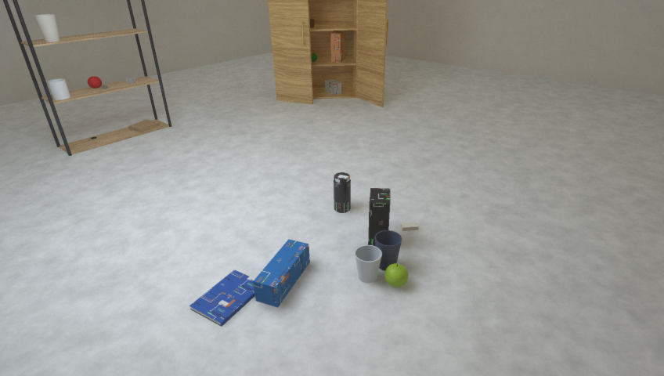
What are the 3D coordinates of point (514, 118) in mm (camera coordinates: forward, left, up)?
(2411, -1072, 408)

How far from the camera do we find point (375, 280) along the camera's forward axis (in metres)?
1.21

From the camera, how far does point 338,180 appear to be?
1.47 metres

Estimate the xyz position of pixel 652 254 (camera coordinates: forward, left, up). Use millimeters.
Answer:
(1283, -1005, -210)

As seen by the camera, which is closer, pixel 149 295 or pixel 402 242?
pixel 149 295

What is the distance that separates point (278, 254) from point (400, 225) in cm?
46.9

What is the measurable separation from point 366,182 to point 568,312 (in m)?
0.89

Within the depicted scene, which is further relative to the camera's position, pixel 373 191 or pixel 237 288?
pixel 373 191

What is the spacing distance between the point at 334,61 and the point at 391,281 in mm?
1982

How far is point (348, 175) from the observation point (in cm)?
148.8

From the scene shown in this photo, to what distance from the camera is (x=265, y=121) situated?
246.7 centimetres

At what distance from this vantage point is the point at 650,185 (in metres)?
1.68

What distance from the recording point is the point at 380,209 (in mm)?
1262

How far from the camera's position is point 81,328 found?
3.505 feet

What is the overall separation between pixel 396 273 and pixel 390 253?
7.2 cm

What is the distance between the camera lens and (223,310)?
109.6 cm

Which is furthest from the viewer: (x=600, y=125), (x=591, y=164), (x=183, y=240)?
(x=600, y=125)
